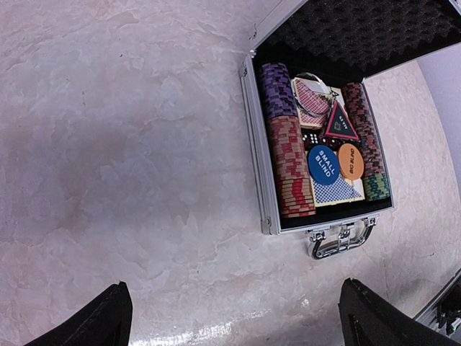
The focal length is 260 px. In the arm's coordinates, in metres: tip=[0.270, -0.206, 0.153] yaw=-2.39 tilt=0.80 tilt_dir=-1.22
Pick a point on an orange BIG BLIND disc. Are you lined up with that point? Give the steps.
Orange BIG BLIND disc: at (351, 160)
Spot straight below the gripper: (176, 266)
Offset right in the image ≈ 0.207 m
Offset up in the image ≈ 0.116 m
Image right, in the arm's axes = (cos(yaw), sin(yaw)) = (cos(-2.39), sin(-2.39)) = (-0.731, -0.683)
Image up, in the arm's axes = (-sin(yaw), cos(yaw)) = (0.683, -0.731)
Move = offset right · image right + offset up · image up = 0.207 · (-0.731, -0.683) + 0.116 · (0.683, -0.731) = (-0.072, -0.226) m
New position = tip + move = (0.270, -0.206) + (-0.072, -0.226) = (0.198, -0.432) m
Distance to move = √((-0.072)² + (-0.226)²) = 0.237 m
Lined up (within 0.02 m)? 0.237 ≥ 0.02, so no
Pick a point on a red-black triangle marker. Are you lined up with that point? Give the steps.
Red-black triangle marker: at (340, 127)
Spot straight below the gripper: (176, 266)
Offset right in the image ≈ 0.191 m
Offset up in the image ≈ 0.156 m
Image right, in the arm's axes = (cos(yaw), sin(yaw)) = (cos(-2.39), sin(-2.39)) = (-0.731, -0.683)
Image up, in the arm's axes = (-sin(yaw), cos(yaw)) = (0.683, -0.731)
Move = offset right · image right + offset up · image up = 0.191 · (-0.731, -0.683) + 0.156 · (0.683, -0.731) = (-0.033, -0.244) m
New position = tip + move = (0.270, -0.206) + (-0.033, -0.244) = (0.237, -0.450) m
Distance to move = √((-0.033)² + (-0.244)²) = 0.246 m
Lined up (within 0.02 m)? 0.246 ≥ 0.02, so no
